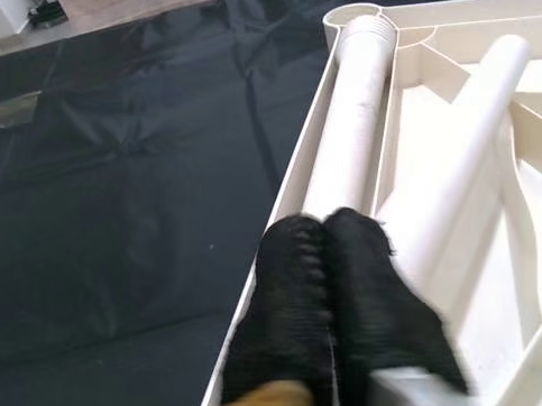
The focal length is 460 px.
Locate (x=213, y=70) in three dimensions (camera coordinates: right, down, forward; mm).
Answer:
(-56, -132, 450)

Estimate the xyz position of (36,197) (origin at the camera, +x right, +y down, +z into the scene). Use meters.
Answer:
(-0.181, -0.004, 0.355)

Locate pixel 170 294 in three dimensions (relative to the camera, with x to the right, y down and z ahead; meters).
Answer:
(-0.057, 0.052, 0.261)

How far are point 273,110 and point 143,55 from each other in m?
0.218

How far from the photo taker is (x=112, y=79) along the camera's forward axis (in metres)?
0.483

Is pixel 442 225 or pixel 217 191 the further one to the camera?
pixel 217 191

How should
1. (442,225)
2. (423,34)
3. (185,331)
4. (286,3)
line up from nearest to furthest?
1. (442,225)
2. (185,331)
3. (423,34)
4. (286,3)

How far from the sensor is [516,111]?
0.250 meters

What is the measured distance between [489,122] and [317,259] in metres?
0.149

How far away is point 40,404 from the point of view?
227 millimetres

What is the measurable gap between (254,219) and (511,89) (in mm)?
161

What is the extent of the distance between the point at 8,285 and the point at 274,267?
0.911ft

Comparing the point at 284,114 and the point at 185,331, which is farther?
the point at 284,114

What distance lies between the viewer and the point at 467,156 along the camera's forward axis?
0.576 ft

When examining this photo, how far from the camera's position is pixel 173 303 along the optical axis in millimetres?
256

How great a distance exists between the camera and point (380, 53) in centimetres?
32.6

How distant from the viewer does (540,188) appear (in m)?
0.232

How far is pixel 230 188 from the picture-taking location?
0.316 meters

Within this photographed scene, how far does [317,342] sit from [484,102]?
176 mm

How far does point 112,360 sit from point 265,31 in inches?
14.80

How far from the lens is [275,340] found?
62 millimetres

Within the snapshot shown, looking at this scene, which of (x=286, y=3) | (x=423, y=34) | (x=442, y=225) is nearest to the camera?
(x=442, y=225)

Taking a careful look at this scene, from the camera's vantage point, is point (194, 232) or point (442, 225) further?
point (194, 232)
